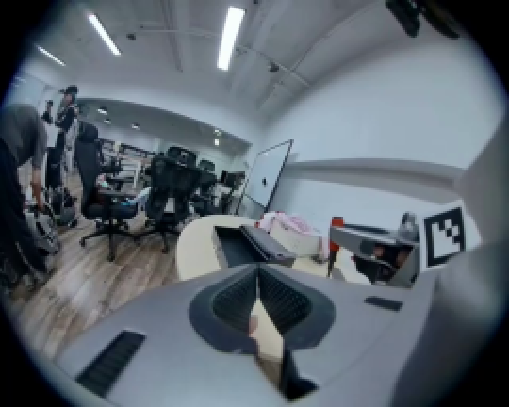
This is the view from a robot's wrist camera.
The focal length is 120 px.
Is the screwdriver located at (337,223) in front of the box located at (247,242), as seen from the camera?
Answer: Yes.
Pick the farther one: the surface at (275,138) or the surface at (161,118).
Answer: The surface at (161,118).
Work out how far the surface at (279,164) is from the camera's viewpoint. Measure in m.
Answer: 1.44 m.
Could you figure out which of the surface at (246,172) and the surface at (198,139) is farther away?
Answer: The surface at (198,139).
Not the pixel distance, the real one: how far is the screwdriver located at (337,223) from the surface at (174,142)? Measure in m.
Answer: 5.90 m.
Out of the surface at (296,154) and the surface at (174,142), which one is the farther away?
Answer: The surface at (174,142).
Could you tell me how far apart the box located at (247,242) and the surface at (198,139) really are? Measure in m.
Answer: 5.47 m.
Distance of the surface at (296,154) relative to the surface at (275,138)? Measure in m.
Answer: 1.01 m.
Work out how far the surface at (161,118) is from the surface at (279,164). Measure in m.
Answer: 5.74 m.
